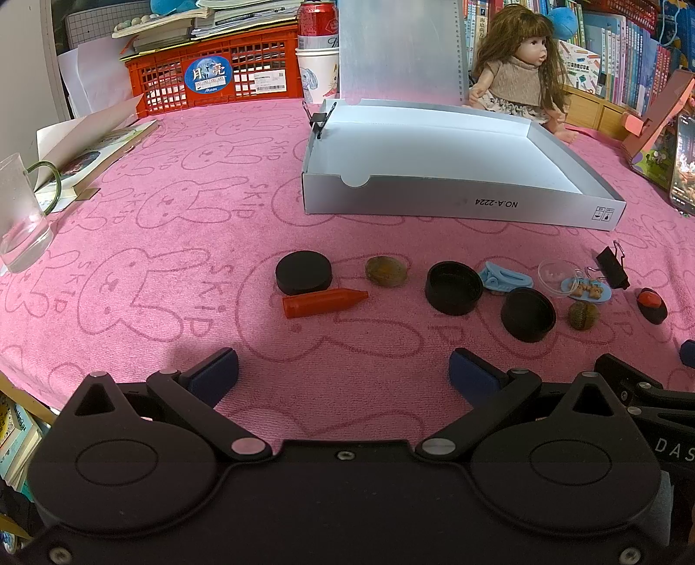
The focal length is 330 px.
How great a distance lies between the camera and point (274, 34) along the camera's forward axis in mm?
443

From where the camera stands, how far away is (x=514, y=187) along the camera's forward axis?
217 millimetres

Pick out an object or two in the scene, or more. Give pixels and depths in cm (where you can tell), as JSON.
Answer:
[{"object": "glass", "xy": [21, 213]}, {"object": "orange crayon", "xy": [323, 301], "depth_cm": 17.3}, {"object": "black cap", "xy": [303, 273], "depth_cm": 18.9}, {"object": "walnut", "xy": [584, 316], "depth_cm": 16.0}]

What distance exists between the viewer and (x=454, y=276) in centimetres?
18.7

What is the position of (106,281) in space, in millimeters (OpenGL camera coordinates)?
(-176, -6, -192)

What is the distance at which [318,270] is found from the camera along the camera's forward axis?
0.622 ft

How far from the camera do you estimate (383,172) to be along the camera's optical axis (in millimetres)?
289

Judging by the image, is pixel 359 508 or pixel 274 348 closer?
pixel 359 508

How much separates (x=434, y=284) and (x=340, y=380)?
79 millimetres

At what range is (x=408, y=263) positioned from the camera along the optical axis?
206 mm

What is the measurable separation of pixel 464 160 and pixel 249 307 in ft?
0.889

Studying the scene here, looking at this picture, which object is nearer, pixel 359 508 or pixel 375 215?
pixel 359 508

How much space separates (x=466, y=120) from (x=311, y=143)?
0.246 meters

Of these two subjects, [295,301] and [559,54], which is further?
[559,54]

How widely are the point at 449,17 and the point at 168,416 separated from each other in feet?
2.097

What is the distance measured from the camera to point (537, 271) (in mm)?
201

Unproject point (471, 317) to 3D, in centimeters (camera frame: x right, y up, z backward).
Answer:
(7.2, -2.5, -17.5)

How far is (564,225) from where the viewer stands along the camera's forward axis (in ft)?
0.785
